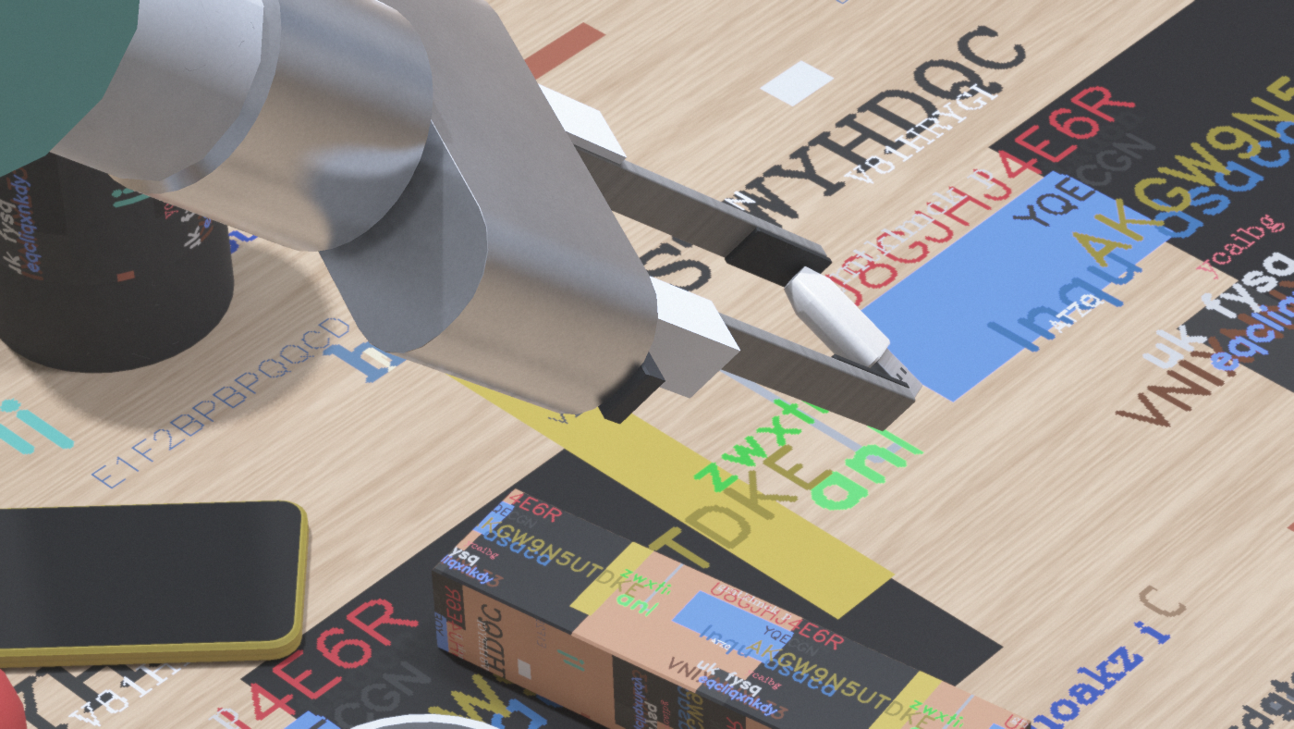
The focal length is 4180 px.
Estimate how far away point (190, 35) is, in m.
0.739
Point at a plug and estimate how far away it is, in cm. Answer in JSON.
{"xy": [844, 326], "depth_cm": 92.7}
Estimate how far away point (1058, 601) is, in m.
1.357
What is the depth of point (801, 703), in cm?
127.5
